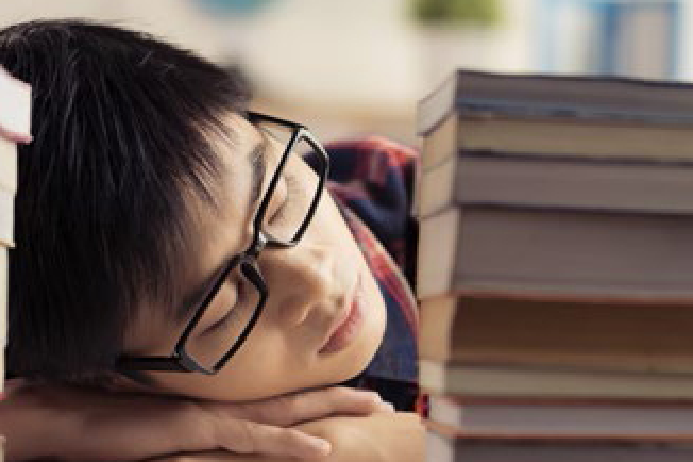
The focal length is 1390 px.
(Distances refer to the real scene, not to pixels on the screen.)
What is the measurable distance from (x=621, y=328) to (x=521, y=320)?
4 cm

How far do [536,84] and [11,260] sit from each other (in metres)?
0.46

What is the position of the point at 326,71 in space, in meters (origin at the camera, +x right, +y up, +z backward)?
(-0.05, 0.42, -3.72)

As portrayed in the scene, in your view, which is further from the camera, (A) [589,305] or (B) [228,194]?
(B) [228,194]

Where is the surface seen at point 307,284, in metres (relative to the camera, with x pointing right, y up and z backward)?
(-0.03, -0.04, -0.96)

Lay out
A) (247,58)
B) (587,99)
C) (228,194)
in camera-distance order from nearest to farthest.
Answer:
(587,99), (228,194), (247,58)

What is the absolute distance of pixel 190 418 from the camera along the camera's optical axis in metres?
0.98

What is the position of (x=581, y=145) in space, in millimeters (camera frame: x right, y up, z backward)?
(90, 33, -546)

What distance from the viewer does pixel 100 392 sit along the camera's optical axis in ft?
3.39

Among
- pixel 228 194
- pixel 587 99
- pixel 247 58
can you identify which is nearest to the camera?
pixel 587 99

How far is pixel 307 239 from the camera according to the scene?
1.01m

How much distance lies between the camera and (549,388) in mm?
553

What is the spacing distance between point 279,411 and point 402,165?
60cm

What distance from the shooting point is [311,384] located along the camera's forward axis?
106 cm

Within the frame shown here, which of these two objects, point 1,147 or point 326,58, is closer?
point 1,147

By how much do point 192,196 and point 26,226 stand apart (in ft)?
0.36

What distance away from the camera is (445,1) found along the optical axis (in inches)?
140

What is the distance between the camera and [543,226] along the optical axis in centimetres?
54

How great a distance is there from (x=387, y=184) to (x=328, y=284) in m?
0.55

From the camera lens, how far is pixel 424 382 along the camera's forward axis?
23.4 inches

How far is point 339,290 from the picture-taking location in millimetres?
1010

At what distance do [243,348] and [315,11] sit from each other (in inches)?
111

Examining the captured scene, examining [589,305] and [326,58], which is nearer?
[589,305]
